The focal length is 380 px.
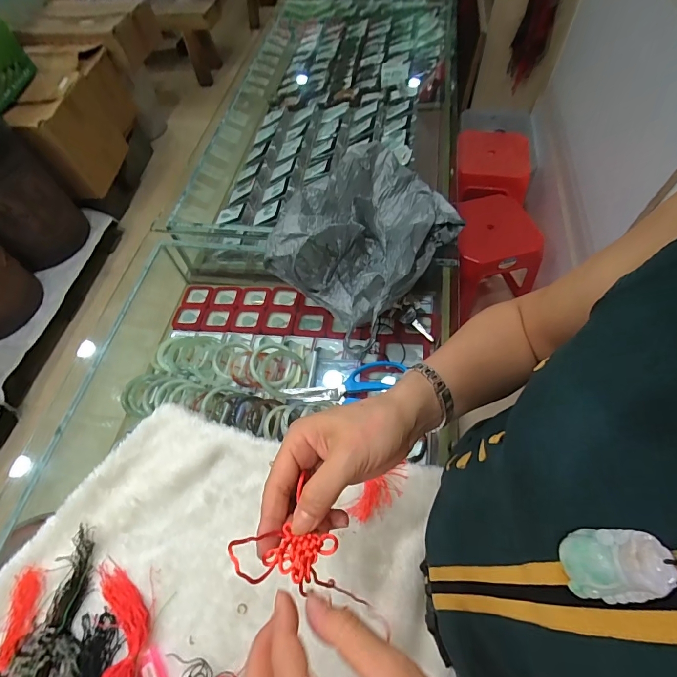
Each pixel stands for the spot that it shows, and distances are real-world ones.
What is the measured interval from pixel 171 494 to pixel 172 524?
3.6cm

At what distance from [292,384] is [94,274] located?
1669 mm

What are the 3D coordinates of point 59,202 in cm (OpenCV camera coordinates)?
(-113.7, -55.4, 154.9)

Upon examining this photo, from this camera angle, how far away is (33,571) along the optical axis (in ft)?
1.447

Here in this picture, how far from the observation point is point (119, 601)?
1.399ft

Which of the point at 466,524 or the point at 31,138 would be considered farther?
the point at 31,138

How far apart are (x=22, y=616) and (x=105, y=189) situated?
1912 millimetres

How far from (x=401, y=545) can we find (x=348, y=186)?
54.7cm

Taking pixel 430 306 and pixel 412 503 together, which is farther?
pixel 430 306

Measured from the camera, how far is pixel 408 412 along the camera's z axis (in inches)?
11.12

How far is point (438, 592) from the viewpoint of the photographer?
327 millimetres

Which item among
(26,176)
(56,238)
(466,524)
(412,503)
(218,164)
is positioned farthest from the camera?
(56,238)

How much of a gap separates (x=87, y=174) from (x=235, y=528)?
6.150ft

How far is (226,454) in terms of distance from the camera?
50.6 cm

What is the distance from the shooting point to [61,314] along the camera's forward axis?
5.469 ft

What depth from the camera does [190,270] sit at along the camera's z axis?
2.802 feet

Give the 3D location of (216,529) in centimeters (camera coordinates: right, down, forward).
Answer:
(-14.7, 23.0, 45.7)

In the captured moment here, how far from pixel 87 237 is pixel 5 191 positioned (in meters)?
0.408

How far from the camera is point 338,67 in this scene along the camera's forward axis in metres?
1.202

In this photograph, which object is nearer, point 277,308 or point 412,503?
point 412,503

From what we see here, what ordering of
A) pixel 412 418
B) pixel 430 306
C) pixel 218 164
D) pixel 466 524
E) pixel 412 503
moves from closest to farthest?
pixel 412 418, pixel 466 524, pixel 412 503, pixel 430 306, pixel 218 164

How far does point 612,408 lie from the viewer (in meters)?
0.190

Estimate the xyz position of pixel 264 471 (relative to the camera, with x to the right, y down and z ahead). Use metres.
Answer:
(-0.097, 0.173, 0.493)
